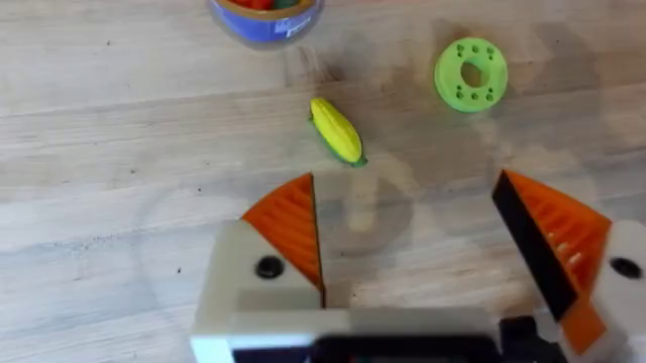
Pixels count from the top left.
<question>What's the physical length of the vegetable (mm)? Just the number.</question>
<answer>94</answer>
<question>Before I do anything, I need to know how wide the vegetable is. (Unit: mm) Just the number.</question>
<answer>35</answer>
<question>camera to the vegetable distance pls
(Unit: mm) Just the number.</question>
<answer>398</answer>
